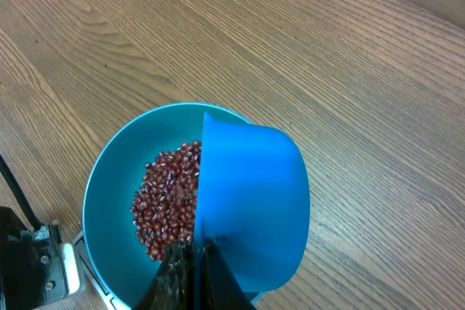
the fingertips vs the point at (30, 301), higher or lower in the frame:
higher
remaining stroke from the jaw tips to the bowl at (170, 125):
17 cm
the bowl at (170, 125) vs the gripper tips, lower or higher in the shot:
higher
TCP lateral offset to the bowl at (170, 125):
3 cm left
